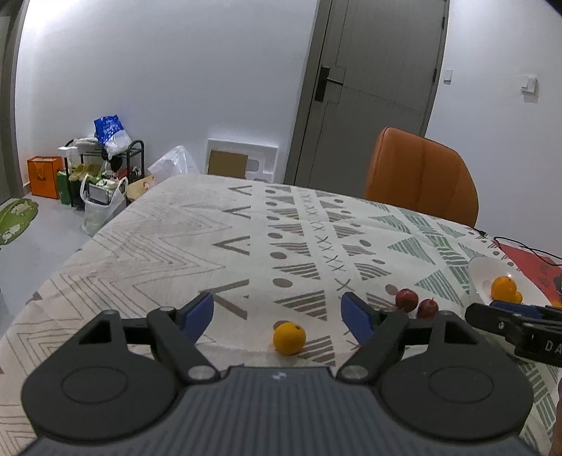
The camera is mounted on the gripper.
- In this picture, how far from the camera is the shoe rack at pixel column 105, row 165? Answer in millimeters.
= 1448
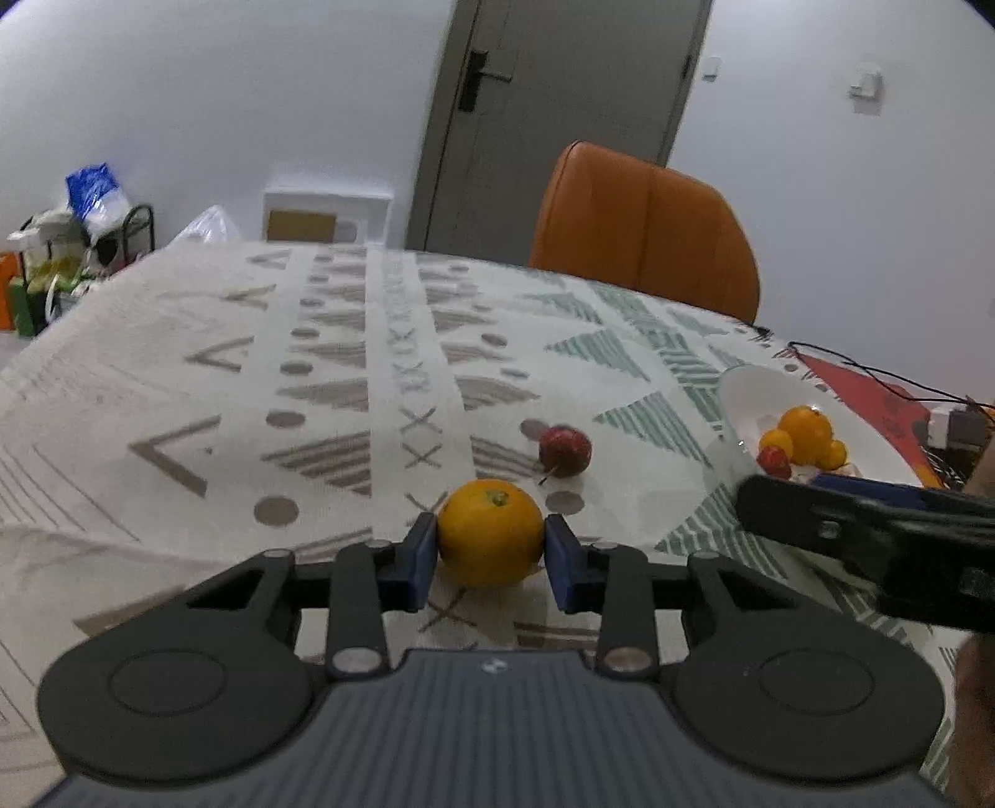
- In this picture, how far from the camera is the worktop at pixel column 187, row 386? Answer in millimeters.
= 204
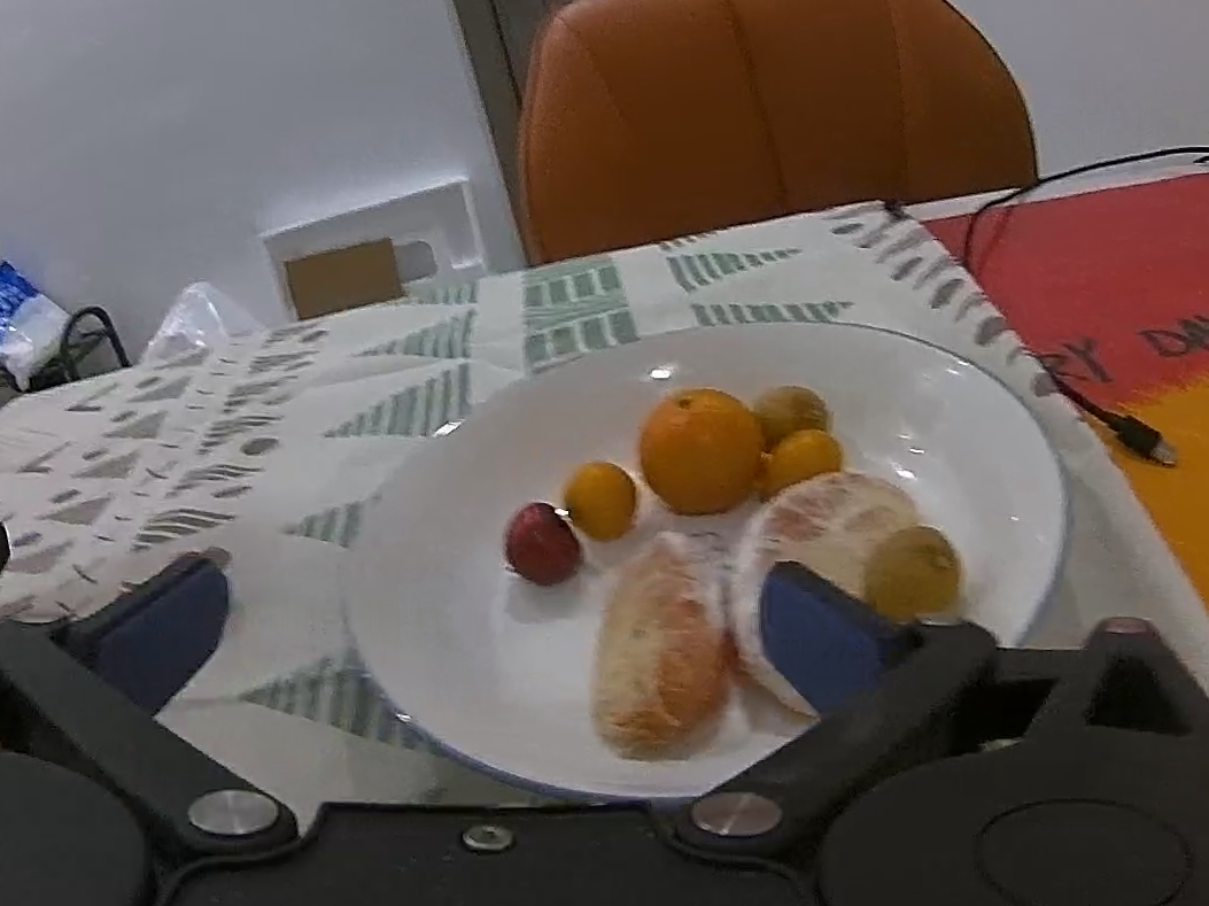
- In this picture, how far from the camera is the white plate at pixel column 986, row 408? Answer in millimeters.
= 229
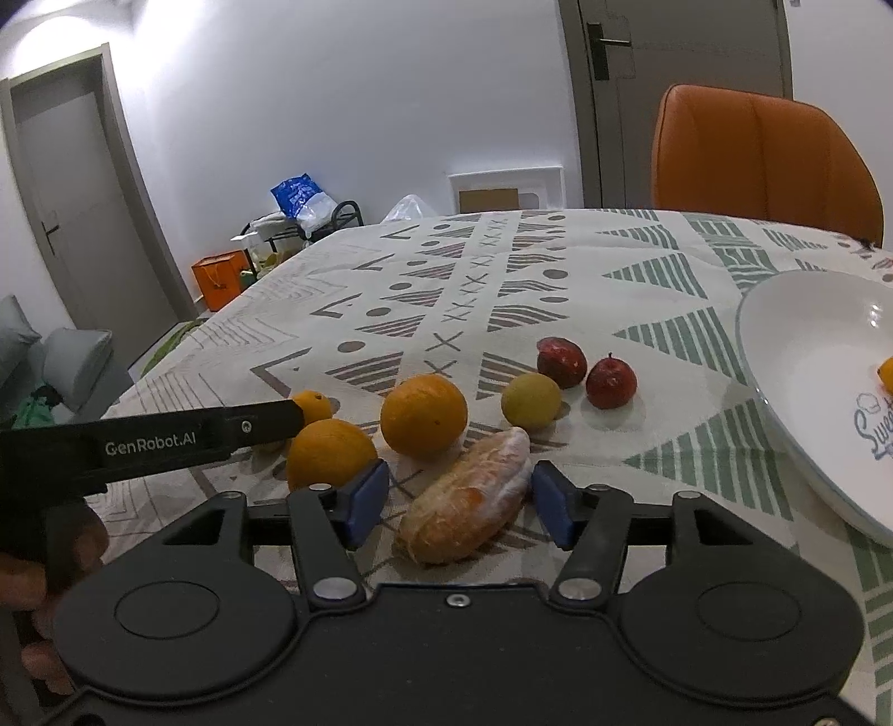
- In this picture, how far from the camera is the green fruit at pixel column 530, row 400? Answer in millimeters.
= 184
